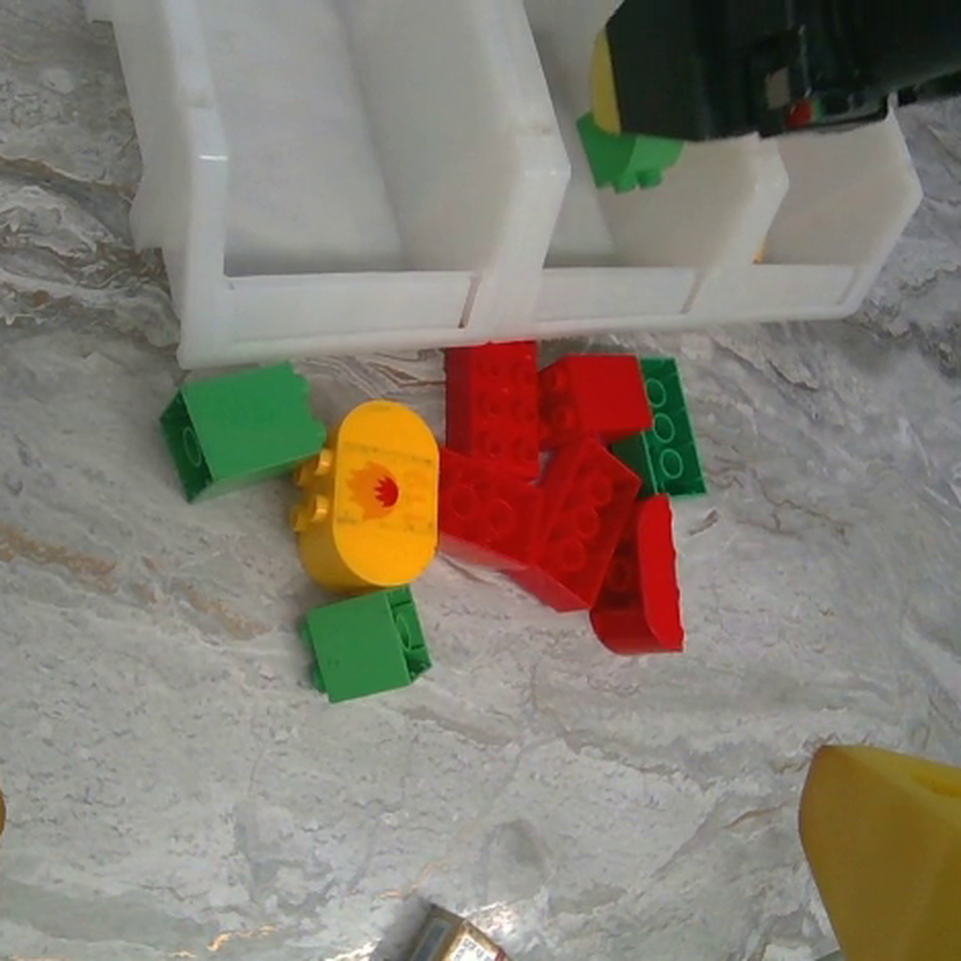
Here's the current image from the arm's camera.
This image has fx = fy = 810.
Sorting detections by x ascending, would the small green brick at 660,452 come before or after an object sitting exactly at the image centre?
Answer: After
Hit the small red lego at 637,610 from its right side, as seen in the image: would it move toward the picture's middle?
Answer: Yes
